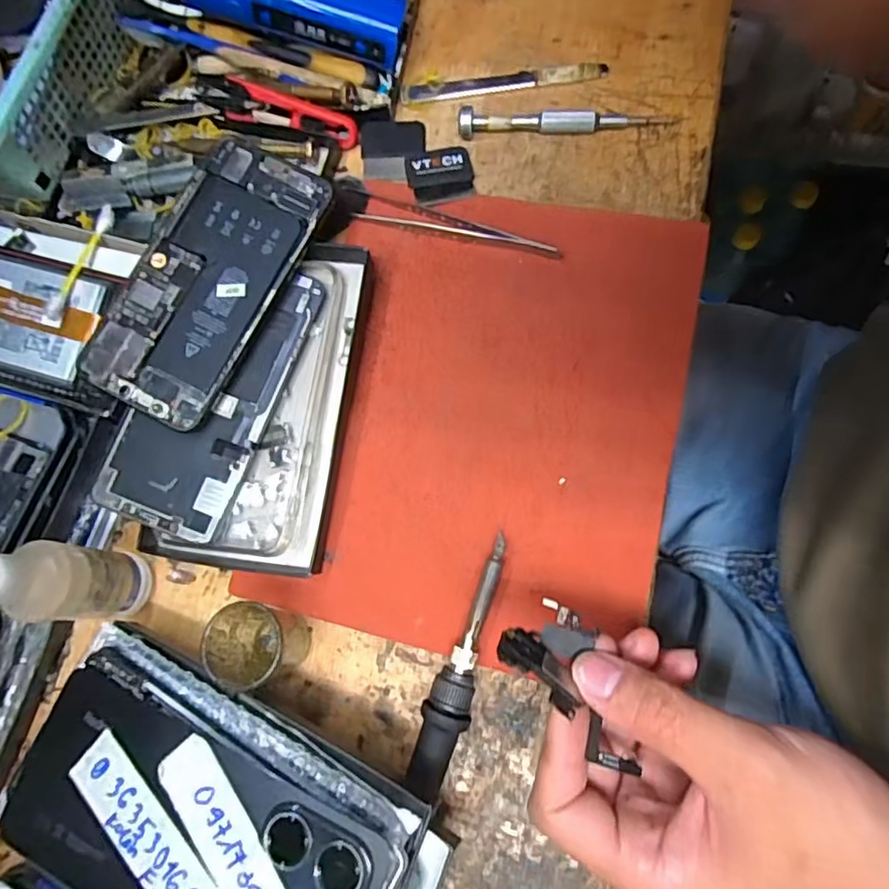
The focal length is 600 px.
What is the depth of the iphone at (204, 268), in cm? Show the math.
Edge pixels: (276, 157), (132, 406)
Real span parallel to the image plane ≈ 15.4 cm
Span in the image = √((276 − 132)² + (406 − 157)²) = 288 px
Depth = focal length × real span / span in the image = 600 × 15.4 / 288 = 32.1 cm
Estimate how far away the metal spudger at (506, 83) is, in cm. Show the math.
Edge pixels: (402, 94), (609, 70)
Real span parallel to the image plane ≈ 13.2 cm
Span in the image = √((609 − 402)² + (94 − 70)²) = 208 px
Depth = focal length × real span / span in the image = 600 × 13.2 / 208 = 38.1 cm
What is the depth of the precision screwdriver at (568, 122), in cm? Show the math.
Edge pixels: (456, 122), (679, 122)
Real span parallel to the image plane ≈ 13.4 cm
Span in the image = 679 − 456 = 223 px
Depth = focal length × real span / span in the image = 600 × 13.4 / 223 = 36.1 cm
